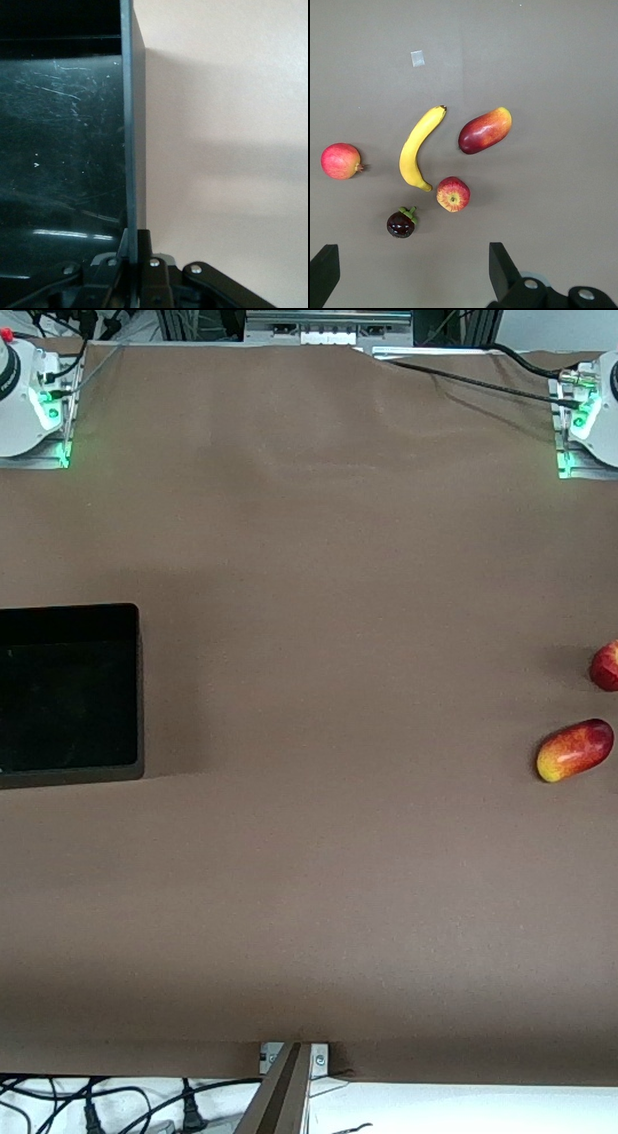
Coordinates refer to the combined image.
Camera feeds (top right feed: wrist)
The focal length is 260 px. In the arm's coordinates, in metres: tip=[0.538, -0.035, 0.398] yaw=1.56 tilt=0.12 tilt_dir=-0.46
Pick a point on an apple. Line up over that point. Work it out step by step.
Apple: pixel (453, 194)
Where the gripper would land: (436, 144)
Error right in the image ~ 0.034 m
Error up in the image ~ -0.093 m
Image right, in the arm's axes = (cos(yaw), sin(yaw)) = (cos(1.56), sin(1.56)) = (0.011, 1.000)
Image up, in the arm's axes = (-sin(yaw), cos(yaw)) = (-1.000, 0.011)
Move = error right * image right + error up * image up = 0.034 * (0.011, 1.000) + (-0.093) * (-1.000, 0.011) = (0.093, 0.033) m
Goal = tip + move = (0.538, -0.035) + (0.093, 0.033) = (0.631, -0.002) m
Distance to move = sqrt(0.093**2 + 0.033**2) = 0.099 m
Lined up already (within 0.02 m)? 0.099 >= 0.02, so no
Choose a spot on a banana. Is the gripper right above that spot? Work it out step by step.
Banana: pixel (418, 147)
Where the gripper would land: (436, 144)
Error right in the image ~ -0.038 m
Error up in the image ~ 0.000 m
Image right, in the arm's axes = (cos(yaw), sin(yaw)) = (cos(1.56), sin(1.56)) = (0.011, 1.000)
Image up, in the arm's axes = (-sin(yaw), cos(yaw)) = (-1.000, 0.011)
Move = error right * image right + error up * image up = -0.038 * (0.011, 1.000) + 0.000 * (-1.000, 0.011) = (0.000, -0.038) m
Goal = tip + move = (0.538, -0.035) + (0.000, -0.038) = (0.538, -0.073) m
Distance to move = sqrt(0.000**2 + (-0.038)**2) = 0.038 m
Lined up (within 0.02 m)? 0.038 >= 0.02, so no
